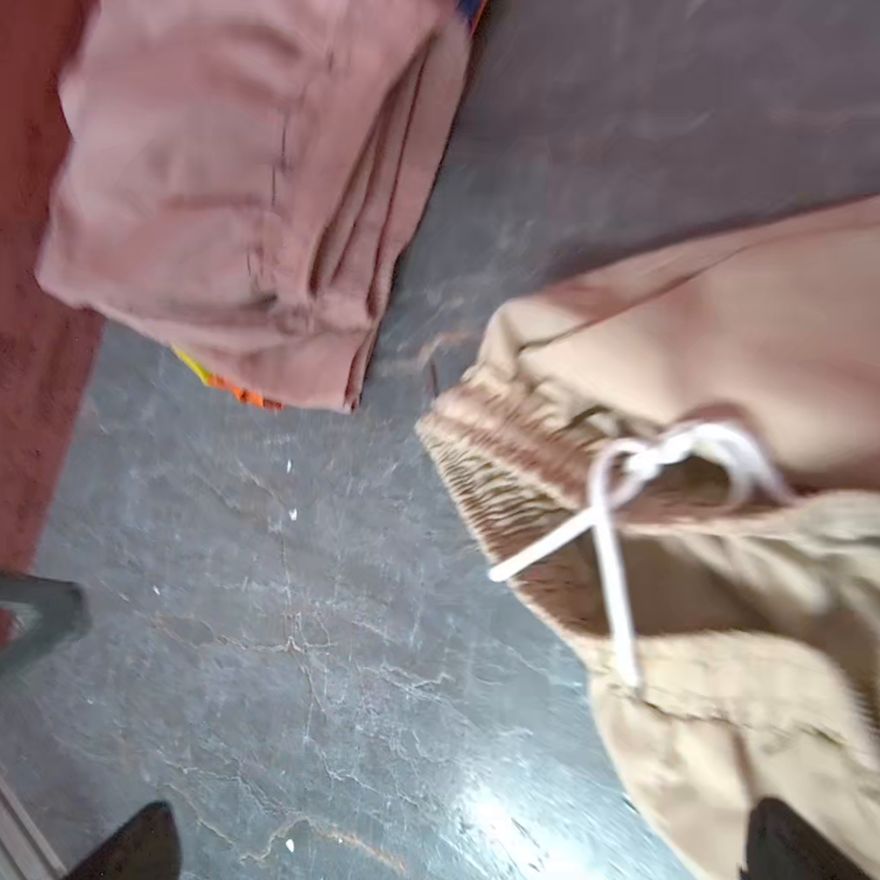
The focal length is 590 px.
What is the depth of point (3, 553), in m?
0.53
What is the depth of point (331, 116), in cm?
27.6
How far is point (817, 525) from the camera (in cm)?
19.7
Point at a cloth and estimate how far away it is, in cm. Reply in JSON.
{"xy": [256, 114], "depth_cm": 28.3}
